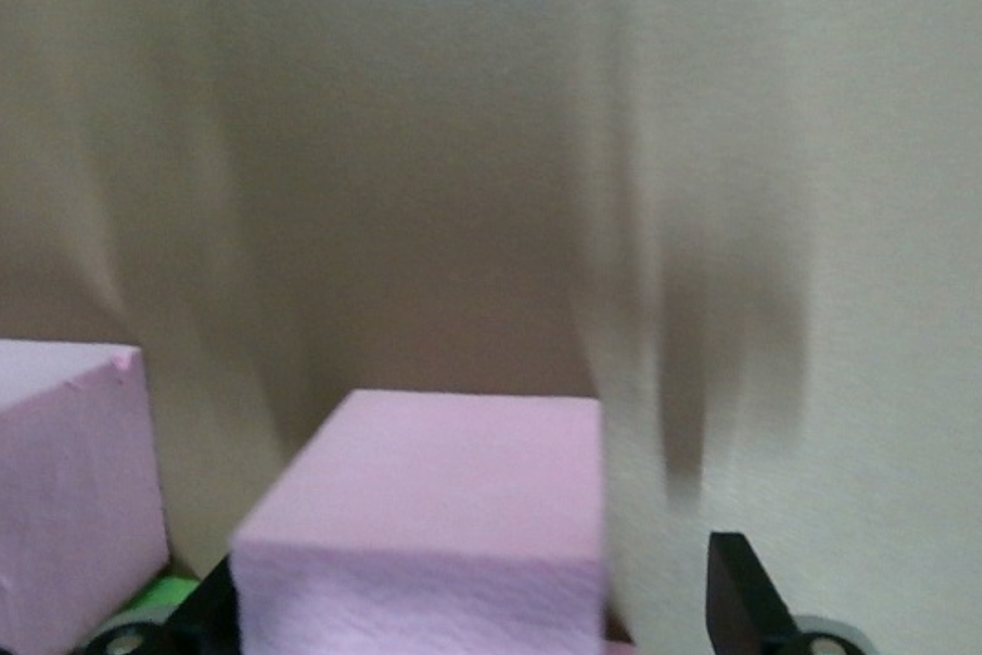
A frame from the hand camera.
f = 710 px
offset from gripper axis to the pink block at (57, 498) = 0.094 m to the left; 0.021 m up
